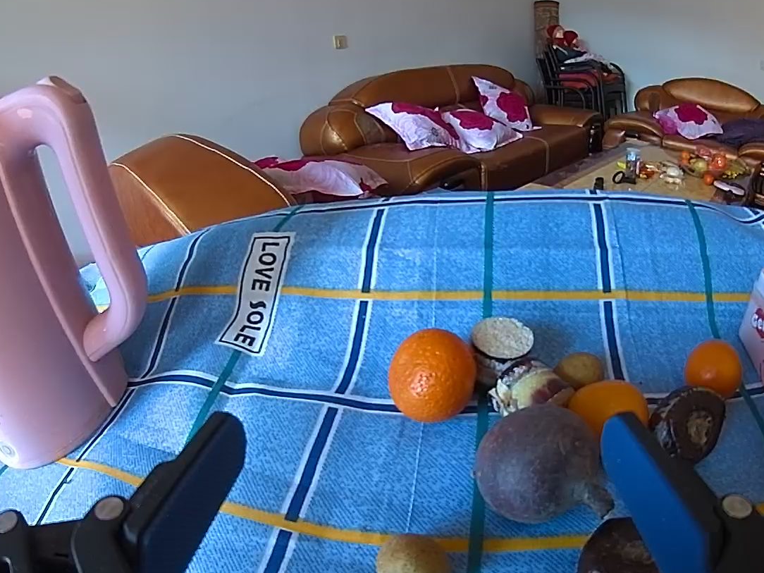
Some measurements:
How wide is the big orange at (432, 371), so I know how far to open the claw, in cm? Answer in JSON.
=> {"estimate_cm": 4.2}
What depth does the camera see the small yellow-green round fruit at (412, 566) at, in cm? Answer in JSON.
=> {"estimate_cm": 12.6}
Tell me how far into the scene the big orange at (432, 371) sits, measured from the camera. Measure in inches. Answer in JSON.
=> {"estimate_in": 7.7}
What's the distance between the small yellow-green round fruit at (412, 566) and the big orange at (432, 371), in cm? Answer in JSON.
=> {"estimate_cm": 9.0}
